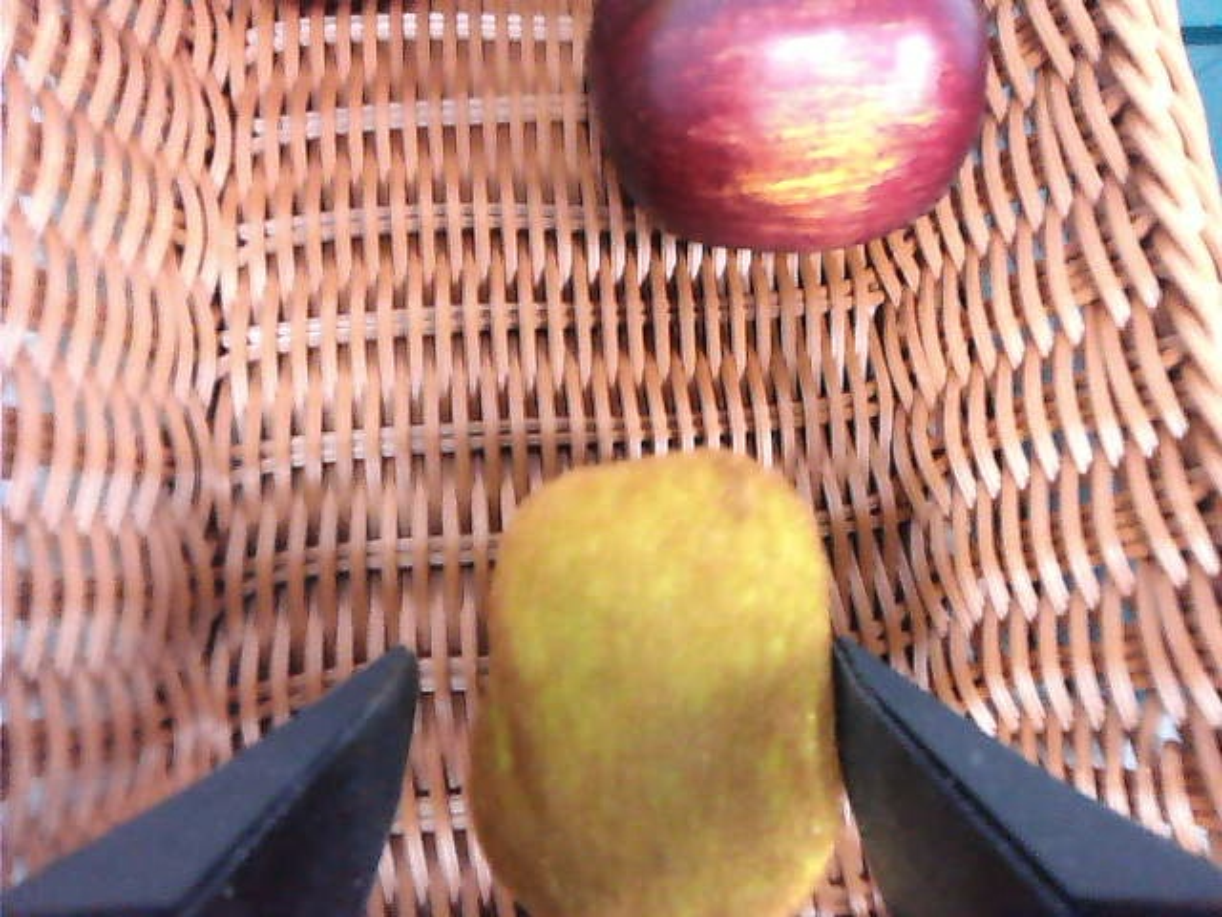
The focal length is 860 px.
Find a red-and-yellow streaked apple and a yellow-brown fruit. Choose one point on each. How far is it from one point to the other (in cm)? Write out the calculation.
Red-and-yellow streaked apple: pixel (793, 106), depth ≈ 13.0 cm
Yellow-brown fruit: pixel (659, 688), depth ≈ 10.9 cm
Difference in the image plane ≈ 8.4 cm
Depth difference = 13.0 - 10.9 = 2.1 cm
Total distance = √(difference in the image plane² + depth difference²) = √(8.4² + 2.1²) = 8.7 cm
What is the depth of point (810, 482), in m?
0.172
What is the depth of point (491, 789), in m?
0.116
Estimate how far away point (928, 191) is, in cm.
14.3
